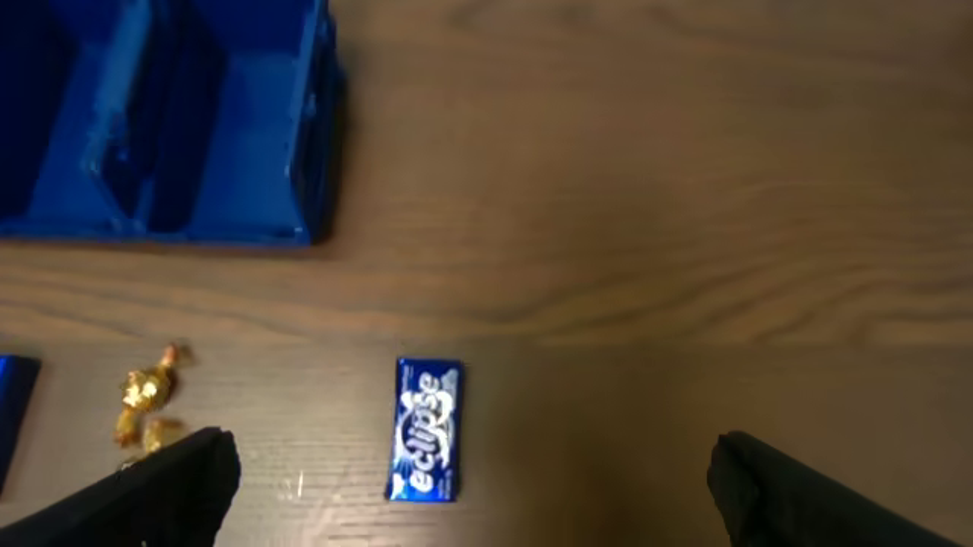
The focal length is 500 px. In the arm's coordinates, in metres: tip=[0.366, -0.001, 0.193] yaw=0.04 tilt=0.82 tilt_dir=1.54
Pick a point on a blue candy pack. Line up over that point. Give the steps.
Blue candy pack: at (423, 471)
Going straight down, the gripper lands at: (459, 437)
Gap right in the picture ≈ -0.018 m
Gap up in the picture ≈ -0.018 m
Picture right, in the arm's axes = (cos(yaw), sin(yaw)) = (cos(0.04), sin(0.04)) = (0.999, 0.040)
Picture up, in the arm's axes = (-sin(yaw), cos(yaw)) = (-0.040, 0.999)
Move = gap right · picture right + gap up · picture up = -0.018 · (0.999, 0.040) + (-0.018) · (-0.040, 0.999) = (-0.017, -0.019) m
Target = tip + move = (0.366, -0.001) + (-0.017, -0.019) = (0.349, -0.020) m
Length of the move = √((-0.017)² + (-0.019)²) = 0.025 m
Lined up to begin with (within 0.02 m)? 0.025 ≥ 0.02, so no
